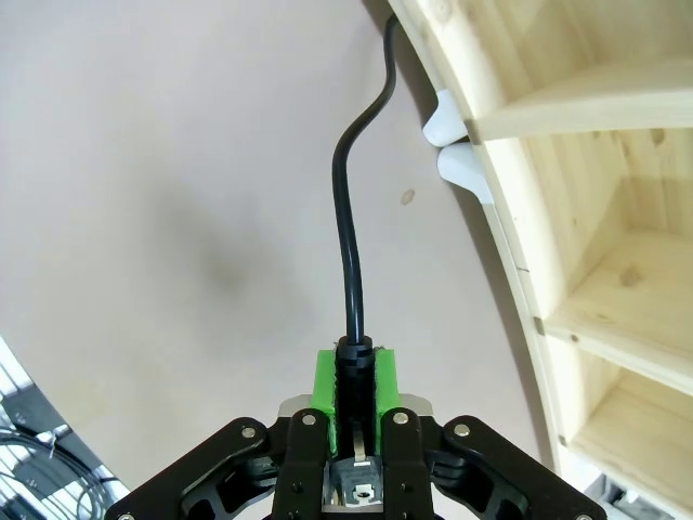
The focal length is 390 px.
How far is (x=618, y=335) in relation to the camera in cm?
25.8

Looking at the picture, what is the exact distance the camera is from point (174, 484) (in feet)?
0.251

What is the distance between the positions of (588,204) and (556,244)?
2.45 inches

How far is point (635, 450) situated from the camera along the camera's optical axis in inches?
12.73

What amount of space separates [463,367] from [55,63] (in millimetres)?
465

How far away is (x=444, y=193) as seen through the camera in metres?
0.345

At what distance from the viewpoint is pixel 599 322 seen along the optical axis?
0.283 meters

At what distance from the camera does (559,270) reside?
1.051ft

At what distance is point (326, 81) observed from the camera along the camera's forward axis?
0.288 metres

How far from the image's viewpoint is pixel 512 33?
0.863 feet

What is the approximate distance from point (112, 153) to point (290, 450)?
25.0 cm

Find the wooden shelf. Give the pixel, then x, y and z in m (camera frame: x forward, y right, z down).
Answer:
[605,302], at (0.296, 0.231, 0.031)

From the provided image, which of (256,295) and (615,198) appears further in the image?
(615,198)

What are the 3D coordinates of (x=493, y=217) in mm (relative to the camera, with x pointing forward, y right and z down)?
(311, 122, -43)

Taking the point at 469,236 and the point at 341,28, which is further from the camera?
the point at 469,236

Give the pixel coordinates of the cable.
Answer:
(349, 217)

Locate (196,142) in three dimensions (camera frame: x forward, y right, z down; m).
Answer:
(0.261, -0.109, -0.092)

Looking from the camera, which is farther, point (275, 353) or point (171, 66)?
point (275, 353)

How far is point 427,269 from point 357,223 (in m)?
0.080
